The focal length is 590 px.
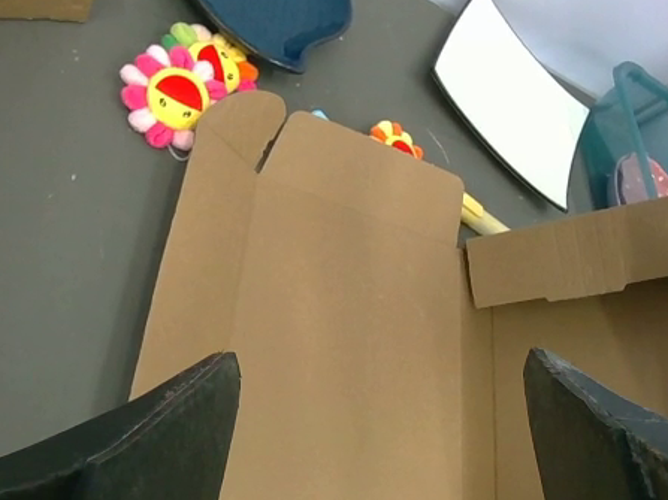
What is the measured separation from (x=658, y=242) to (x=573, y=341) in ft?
0.320

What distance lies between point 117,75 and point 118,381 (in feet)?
0.654

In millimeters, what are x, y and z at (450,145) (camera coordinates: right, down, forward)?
(116, -103, 581)

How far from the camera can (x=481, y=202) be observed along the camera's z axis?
1.886 feet

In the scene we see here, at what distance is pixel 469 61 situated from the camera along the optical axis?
2.079 ft

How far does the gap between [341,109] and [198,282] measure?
22.1 centimetres

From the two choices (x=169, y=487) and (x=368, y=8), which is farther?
(x=368, y=8)

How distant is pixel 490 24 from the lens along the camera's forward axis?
0.689m

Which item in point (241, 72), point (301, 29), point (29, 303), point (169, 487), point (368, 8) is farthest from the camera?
point (368, 8)

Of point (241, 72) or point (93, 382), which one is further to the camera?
point (241, 72)

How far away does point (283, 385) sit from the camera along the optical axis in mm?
372

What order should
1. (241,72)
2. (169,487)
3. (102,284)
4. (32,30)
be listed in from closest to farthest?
(169,487) < (102,284) < (32,30) < (241,72)

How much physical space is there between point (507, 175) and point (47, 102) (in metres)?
0.442

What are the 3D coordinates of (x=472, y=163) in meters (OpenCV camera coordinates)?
(0.142, -0.088, 0.591)

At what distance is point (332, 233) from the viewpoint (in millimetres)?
445

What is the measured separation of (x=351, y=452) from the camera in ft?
1.249

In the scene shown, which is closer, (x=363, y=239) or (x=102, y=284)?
(x=102, y=284)

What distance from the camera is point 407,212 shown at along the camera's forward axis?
1.587 ft

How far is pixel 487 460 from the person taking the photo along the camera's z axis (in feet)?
1.474

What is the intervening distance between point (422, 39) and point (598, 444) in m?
0.591

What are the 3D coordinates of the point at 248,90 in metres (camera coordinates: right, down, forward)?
(-0.058, -0.110, 0.415)

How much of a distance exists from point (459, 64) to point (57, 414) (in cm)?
50.2

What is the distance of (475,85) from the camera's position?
24.49 inches
